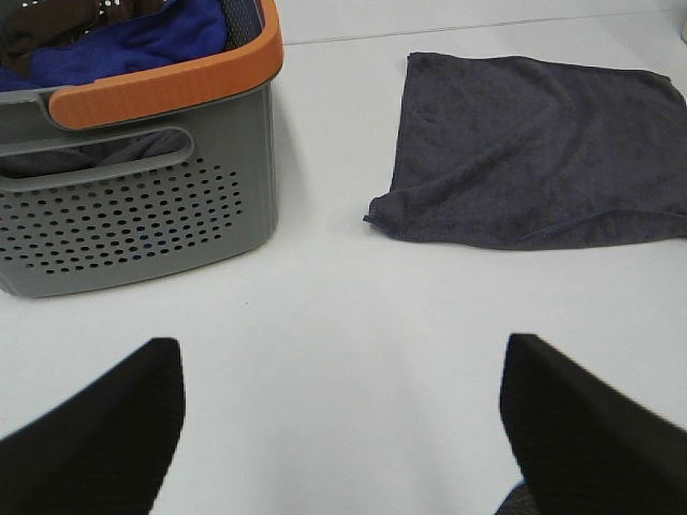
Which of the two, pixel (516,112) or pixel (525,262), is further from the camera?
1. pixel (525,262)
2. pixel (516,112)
2
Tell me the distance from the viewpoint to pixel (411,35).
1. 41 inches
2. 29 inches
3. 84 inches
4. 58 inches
2
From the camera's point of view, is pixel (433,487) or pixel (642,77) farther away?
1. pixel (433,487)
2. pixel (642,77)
2
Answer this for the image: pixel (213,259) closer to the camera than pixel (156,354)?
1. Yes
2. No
2
